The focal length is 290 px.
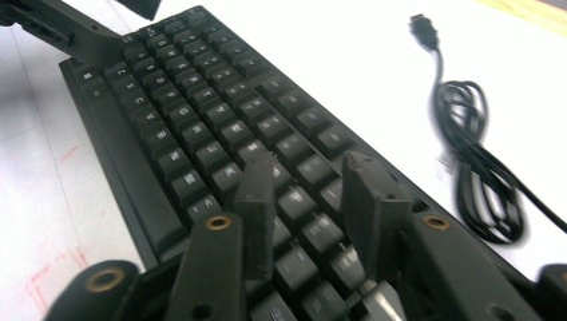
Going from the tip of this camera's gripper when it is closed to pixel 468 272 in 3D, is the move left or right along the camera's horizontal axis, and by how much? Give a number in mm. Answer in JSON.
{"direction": "right", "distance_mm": 26}

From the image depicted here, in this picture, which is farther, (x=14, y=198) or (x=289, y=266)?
(x=14, y=198)

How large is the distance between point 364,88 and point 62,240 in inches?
8.39

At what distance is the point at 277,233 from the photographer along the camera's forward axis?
5.18 inches

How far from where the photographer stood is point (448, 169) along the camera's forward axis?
0.174 m

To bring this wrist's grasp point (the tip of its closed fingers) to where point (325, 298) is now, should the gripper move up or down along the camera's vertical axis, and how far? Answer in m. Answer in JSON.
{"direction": "down", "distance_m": 0.049}

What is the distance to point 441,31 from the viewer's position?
260mm

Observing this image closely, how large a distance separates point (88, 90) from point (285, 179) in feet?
0.512

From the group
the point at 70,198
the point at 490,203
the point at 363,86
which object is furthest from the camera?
the point at 363,86

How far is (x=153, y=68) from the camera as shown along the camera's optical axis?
8.13 inches

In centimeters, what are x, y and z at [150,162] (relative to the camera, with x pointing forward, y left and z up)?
(16.4, 7.5, -0.1)

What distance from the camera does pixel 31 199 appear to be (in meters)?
0.170

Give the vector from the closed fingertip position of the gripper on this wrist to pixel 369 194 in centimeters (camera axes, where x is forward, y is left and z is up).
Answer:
(-3.7, -1.4, -0.2)

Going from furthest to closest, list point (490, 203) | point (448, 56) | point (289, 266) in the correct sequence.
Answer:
point (448, 56) > point (490, 203) > point (289, 266)

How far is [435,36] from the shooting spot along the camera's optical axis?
24.1 cm

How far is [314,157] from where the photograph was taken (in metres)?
0.154

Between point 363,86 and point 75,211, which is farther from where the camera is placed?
point 363,86

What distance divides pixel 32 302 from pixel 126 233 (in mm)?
48

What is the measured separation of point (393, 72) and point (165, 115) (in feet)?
0.564

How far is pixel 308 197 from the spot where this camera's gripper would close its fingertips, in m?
0.031

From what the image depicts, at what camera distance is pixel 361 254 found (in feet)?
0.270

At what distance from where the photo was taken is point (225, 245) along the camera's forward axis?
0.208 ft

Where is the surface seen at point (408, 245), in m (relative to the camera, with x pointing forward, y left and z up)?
(0.068, -0.029, -0.020)

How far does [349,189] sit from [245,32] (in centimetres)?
21.9

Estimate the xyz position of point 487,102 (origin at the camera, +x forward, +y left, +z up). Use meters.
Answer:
(0.208, -0.148, 0.042)

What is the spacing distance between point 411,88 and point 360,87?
3.8 cm

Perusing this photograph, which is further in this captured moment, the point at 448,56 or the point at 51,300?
the point at 448,56
